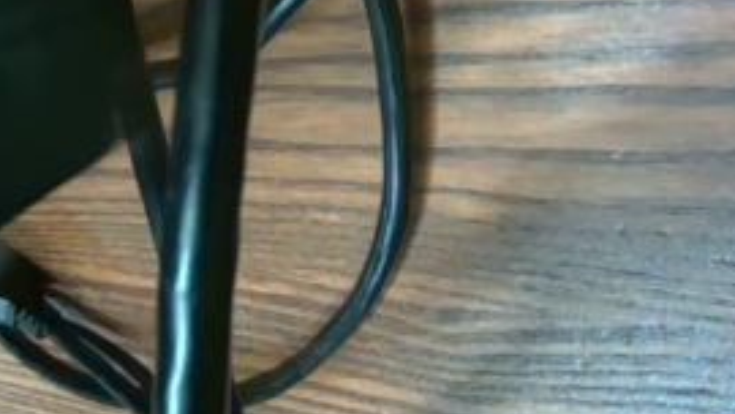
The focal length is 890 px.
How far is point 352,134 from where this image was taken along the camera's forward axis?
5.98 inches

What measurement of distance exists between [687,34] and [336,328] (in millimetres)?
79

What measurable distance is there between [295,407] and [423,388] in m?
0.032

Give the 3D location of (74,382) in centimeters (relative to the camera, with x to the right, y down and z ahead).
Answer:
(-7.3, 4.4, 21.3)

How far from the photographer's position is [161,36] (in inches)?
6.35

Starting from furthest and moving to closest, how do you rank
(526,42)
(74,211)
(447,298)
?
(74,211) → (447,298) → (526,42)

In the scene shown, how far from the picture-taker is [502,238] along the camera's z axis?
14.7 centimetres

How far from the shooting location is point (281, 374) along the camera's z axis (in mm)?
179

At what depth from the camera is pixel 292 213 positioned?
0.165 meters

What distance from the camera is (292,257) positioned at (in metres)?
0.169

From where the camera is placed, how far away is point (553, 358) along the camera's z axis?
153 millimetres

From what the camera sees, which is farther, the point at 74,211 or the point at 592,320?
the point at 74,211

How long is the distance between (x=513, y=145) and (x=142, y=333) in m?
0.102

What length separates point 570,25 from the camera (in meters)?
0.129

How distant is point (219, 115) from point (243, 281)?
111 millimetres

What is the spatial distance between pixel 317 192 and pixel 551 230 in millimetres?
41

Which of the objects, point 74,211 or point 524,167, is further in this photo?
point 74,211

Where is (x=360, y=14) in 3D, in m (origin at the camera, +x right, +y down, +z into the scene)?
(-0.002, -0.030, 0.142)

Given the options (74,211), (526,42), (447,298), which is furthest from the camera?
(74,211)

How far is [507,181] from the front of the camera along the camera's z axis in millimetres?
143

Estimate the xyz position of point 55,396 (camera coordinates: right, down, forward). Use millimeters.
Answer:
(-83, 51, 225)
